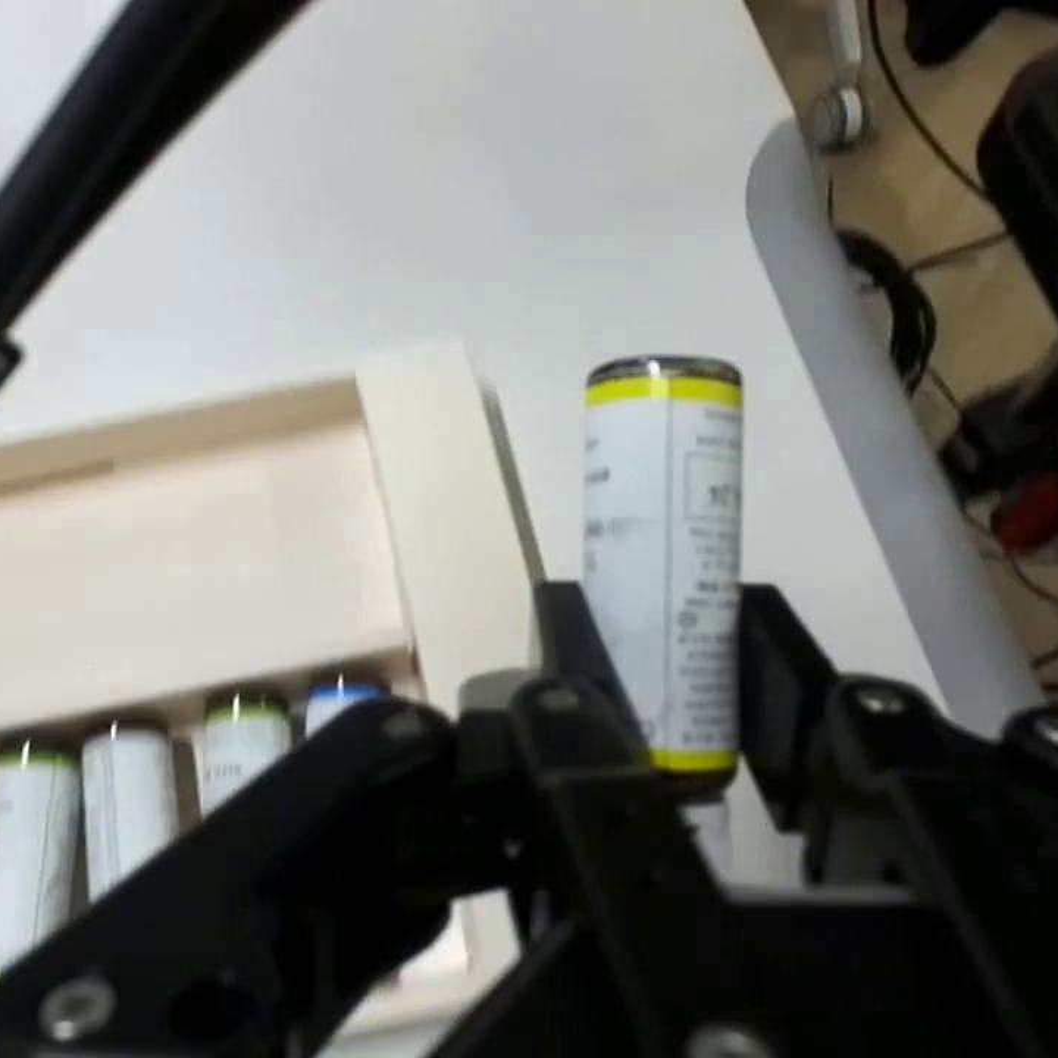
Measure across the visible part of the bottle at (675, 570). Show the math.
Real size ~ 2.3 cm
Endpoints: (582, 569), (741, 572)
Size in the image = sqrt((741 - 582)**2 + (572 - 569)**2) = 159 px
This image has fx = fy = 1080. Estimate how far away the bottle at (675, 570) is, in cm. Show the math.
Depth = focal length * real size / size in the image = 1080 * 2.3 / 159 = 15.6 cm
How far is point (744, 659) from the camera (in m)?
0.161
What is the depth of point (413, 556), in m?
0.310
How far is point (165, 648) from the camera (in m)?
0.321
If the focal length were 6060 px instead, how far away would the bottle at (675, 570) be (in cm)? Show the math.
Depth = focal length * real size / size in the image = 6060 * 2.3 / 159 = 87.7 cm
